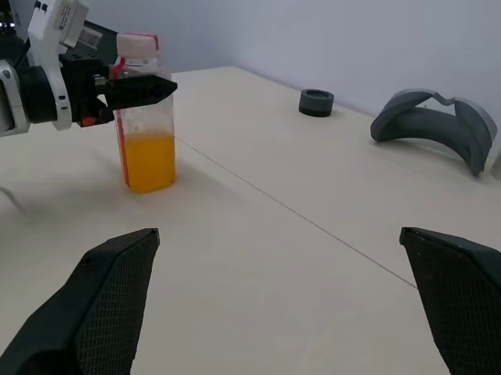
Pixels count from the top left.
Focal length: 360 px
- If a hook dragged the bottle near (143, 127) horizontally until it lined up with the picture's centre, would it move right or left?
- right
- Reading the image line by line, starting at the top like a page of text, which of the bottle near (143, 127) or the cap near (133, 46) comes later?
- the bottle
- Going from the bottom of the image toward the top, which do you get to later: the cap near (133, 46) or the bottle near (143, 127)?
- the cap
